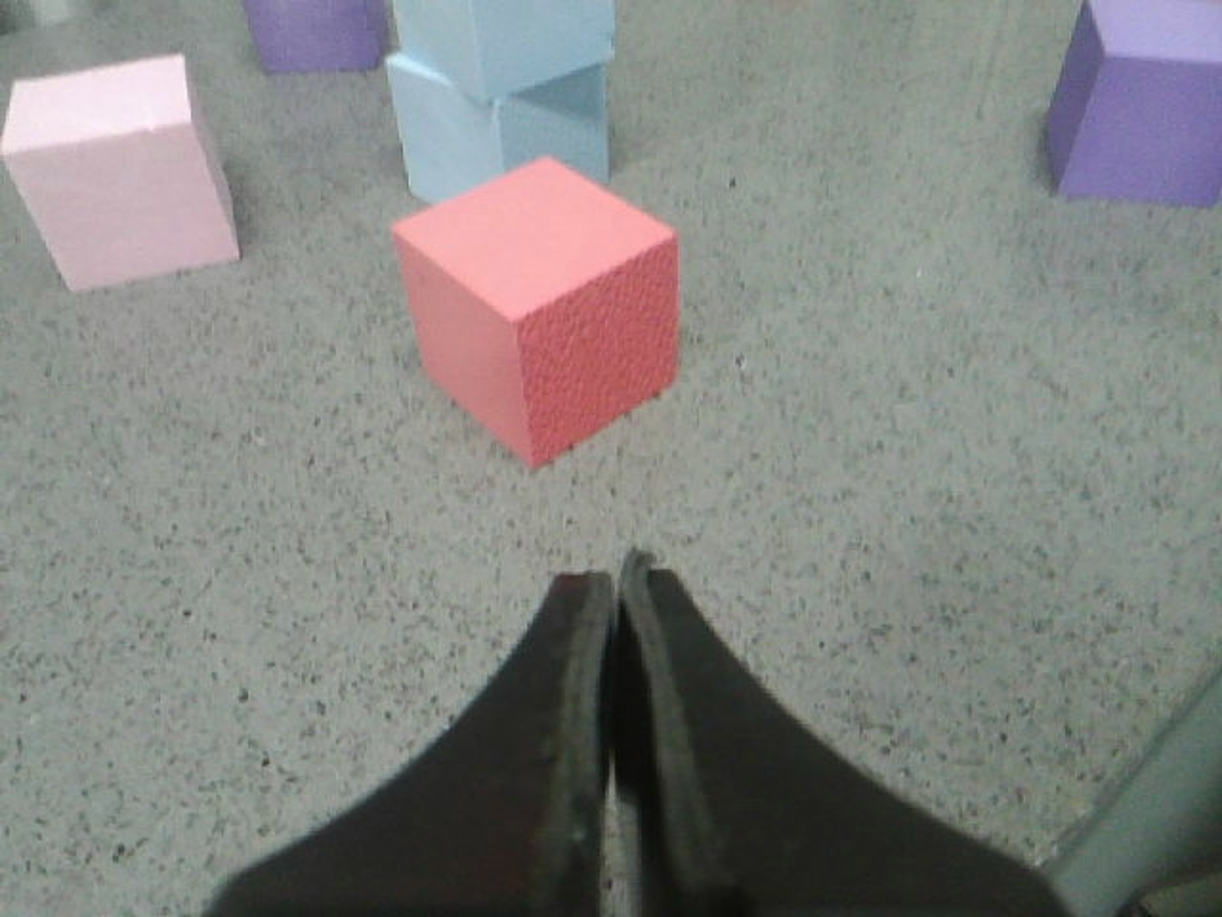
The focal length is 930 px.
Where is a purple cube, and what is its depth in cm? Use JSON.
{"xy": [298, 33], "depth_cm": 47.7}
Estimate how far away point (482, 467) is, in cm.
28.6
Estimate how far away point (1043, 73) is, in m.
0.47
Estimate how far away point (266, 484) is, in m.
0.28
